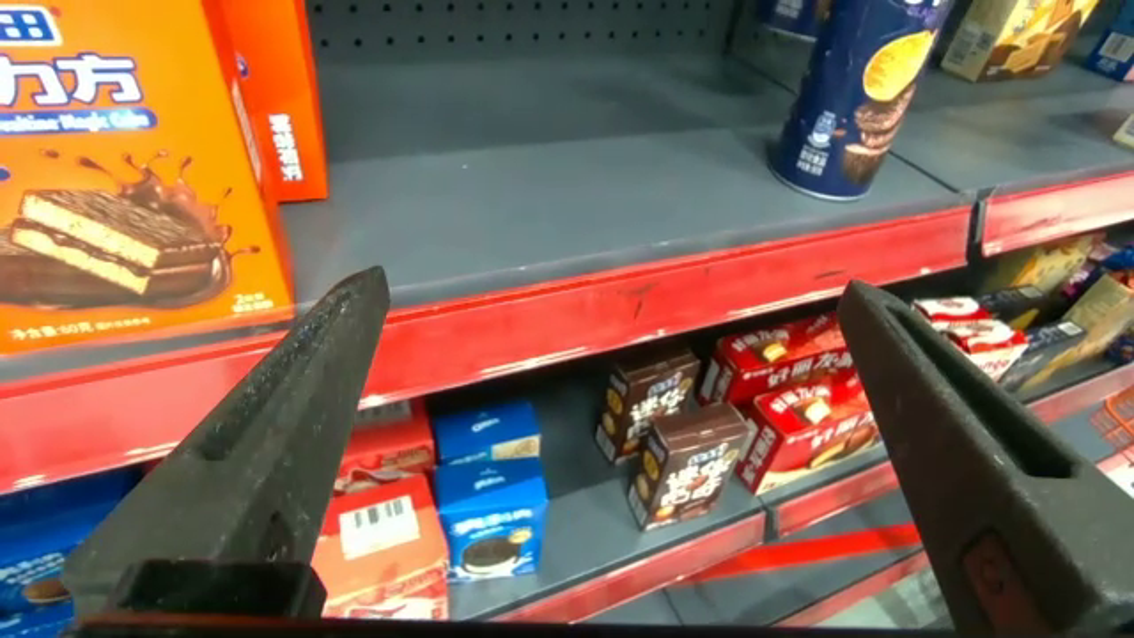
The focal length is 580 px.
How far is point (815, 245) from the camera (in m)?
0.352
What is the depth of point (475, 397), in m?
0.583
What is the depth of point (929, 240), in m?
0.394
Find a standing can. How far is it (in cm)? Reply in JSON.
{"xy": [847, 116], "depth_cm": 34.5}
